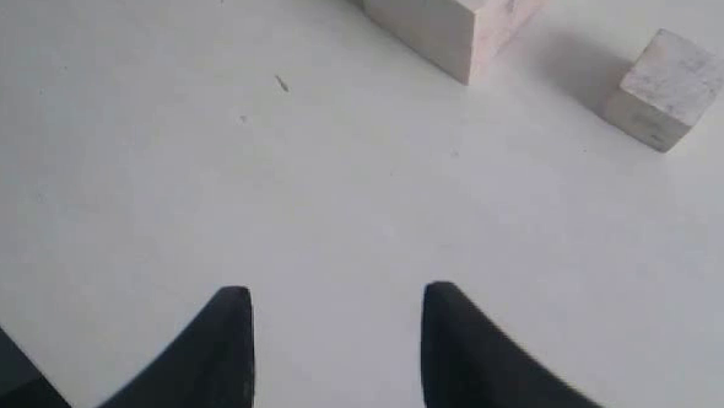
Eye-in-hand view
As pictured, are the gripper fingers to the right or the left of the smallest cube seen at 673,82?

Left.

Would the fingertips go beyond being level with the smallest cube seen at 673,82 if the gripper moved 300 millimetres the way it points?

Yes.

